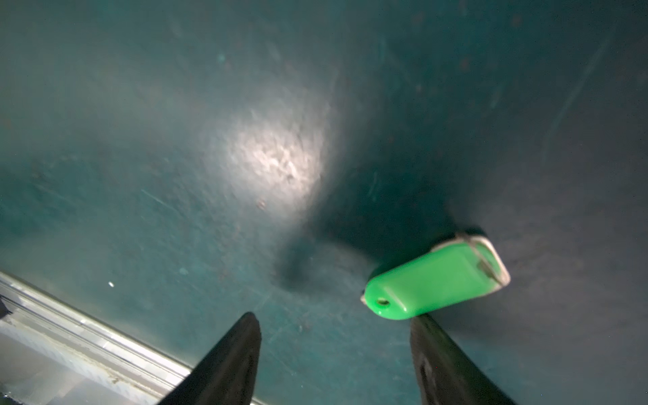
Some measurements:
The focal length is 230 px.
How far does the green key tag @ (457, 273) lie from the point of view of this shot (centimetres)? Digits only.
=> 7.6
